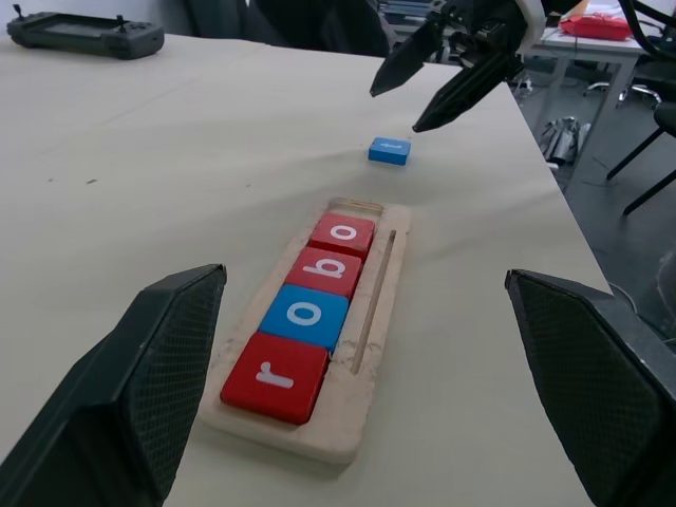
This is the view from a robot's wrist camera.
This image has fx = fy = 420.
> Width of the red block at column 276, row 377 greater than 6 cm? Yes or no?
no
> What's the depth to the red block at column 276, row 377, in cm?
I'd say 16 cm.
